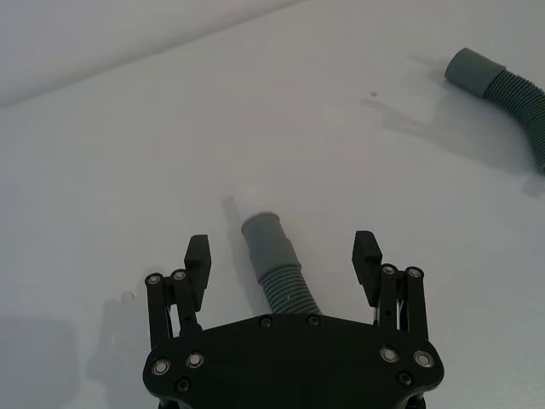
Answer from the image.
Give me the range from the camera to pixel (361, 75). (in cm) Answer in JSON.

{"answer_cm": 32.0}

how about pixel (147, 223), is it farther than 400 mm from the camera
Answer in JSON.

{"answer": false}

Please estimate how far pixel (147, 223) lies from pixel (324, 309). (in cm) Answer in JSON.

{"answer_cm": 13.1}

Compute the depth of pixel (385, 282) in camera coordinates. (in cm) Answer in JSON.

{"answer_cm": 13.6}

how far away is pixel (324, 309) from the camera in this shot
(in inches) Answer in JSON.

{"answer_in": 7.9}

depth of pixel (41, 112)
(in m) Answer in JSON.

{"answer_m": 0.291}

